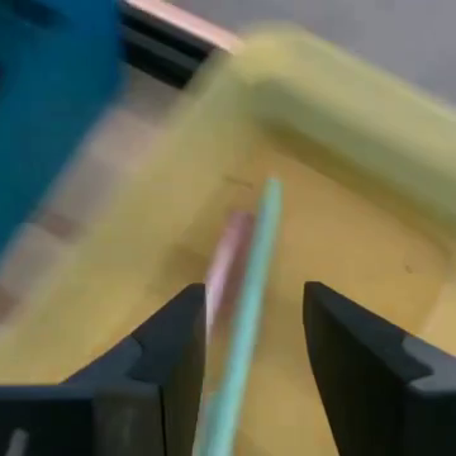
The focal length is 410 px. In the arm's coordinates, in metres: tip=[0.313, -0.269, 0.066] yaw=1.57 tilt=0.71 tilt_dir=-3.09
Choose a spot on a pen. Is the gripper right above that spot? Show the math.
Pen: pixel (243, 304)
Spot straight below the gripper: (252, 327)
Gap right in the picture ≈ -0.004 m
Gap up in the picture ≈ 0.009 m
Picture right, in the arm's axes = (cos(yaw), sin(yaw)) = (cos(1.57), sin(1.57)) = (0.001, 1.000)
Picture up, in the arm's axes = (-sin(yaw), cos(yaw)) = (-1.000, 0.001)
Move = gap right × picture right + gap up × picture up = -0.004 × (0.001, 1.000) + 0.009 × (-1.000, 0.001) = (-0.009, -0.004) m
Goal = tip + move = (0.313, -0.269) + (-0.009, -0.004) = (0.304, -0.273) m
Length of the move = √((-0.009)² + (-0.004)²) = 0.010 m
Lined up (within 0.02 m)? 0.010 < 0.02, so yes
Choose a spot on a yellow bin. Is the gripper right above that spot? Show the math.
Yellow bin: pixel (441, 190)
Spot straight below the gripper: (252, 327)
Gap right in the picture ≈ 0.078 m
Gap up in the picture ≈ 0.052 m
Picture right, in the arm's axes = (cos(yaw), sin(yaw)) = (cos(1.57), sin(1.57)) = (0.001, 1.000)
Picture up, in the arm's axes = (-sin(yaw), cos(yaw)) = (-1.000, 0.001)
Move = gap right × picture right + gap up × picture up = 0.078 × (0.001, 1.000) + 0.052 × (-1.000, 0.001) = (-0.052, 0.078) m
Goal = tip + move = (0.313, -0.269) + (-0.052, 0.078) = (0.261, -0.191) m
Length of the move = √((-0.052)² + 0.078²) = 0.094 m
Lined up (within 0.02 m)? 0.094 ≥ 0.02, so no
